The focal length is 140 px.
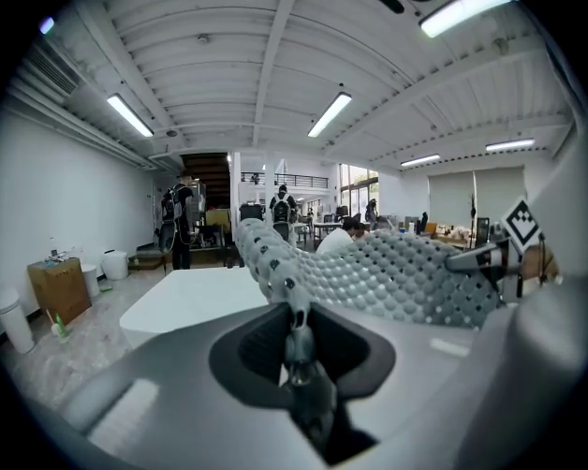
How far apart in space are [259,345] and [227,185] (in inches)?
179.57

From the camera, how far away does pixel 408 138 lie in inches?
90.34

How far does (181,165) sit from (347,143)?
4485 millimetres

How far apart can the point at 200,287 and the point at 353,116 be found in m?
3.247

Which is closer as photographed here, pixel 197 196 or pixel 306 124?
pixel 306 124

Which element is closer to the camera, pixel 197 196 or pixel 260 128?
pixel 260 128

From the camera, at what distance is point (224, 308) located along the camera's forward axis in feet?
2.023

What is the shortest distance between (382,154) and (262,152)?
334.3 centimetres

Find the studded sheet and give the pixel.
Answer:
(387, 280)

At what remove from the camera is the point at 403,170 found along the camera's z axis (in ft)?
13.683

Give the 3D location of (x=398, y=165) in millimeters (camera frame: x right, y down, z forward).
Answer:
(3452, -2305, 3735)

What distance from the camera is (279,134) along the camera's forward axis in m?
2.739

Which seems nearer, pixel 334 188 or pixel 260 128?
pixel 260 128

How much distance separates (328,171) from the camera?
541.8 cm

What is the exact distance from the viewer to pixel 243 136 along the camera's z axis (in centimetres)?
269.5

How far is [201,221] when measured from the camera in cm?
289.5

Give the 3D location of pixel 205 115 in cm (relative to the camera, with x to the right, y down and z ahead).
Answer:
(-157.2, -209.5, 179.2)

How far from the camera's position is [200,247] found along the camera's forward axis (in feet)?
8.999
